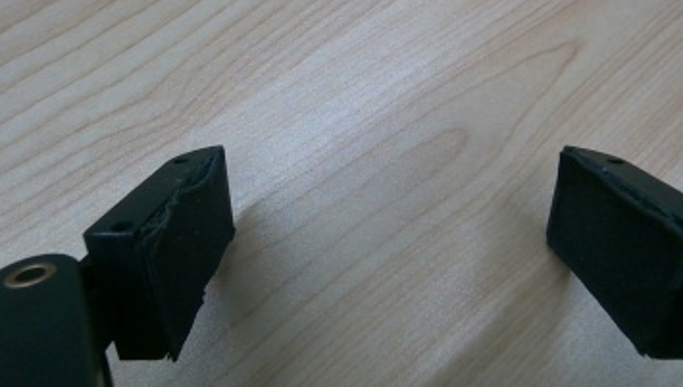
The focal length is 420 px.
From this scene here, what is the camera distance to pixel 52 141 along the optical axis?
113mm

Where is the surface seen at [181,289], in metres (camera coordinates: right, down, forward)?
(-0.026, 0.016, 0.070)

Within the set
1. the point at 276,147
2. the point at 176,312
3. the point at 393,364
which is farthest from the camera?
the point at 276,147

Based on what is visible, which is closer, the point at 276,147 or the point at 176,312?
the point at 176,312

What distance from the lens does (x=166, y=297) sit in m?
0.065

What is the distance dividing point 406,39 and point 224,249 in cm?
8.0

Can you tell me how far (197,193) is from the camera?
7.6 centimetres

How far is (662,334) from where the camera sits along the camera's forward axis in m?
0.061

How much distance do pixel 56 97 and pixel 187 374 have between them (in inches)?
3.37

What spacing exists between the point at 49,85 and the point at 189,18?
44 millimetres

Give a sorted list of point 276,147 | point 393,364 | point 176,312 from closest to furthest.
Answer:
1. point 176,312
2. point 393,364
3. point 276,147

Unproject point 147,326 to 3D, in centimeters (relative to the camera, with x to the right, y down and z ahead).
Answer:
(-2.9, 2.0, 6.5)

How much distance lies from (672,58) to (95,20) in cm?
17.6

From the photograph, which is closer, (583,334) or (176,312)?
(176,312)

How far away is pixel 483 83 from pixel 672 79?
0.055 meters

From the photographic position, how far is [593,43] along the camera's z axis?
12.1cm

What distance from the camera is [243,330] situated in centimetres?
9.3

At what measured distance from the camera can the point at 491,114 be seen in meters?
0.112

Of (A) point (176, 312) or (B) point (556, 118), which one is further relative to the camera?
(B) point (556, 118)

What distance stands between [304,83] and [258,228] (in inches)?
1.71

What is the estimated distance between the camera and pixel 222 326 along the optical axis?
94 millimetres

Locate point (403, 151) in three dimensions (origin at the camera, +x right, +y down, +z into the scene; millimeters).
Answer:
(16, -11, 108)

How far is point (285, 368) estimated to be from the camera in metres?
0.090
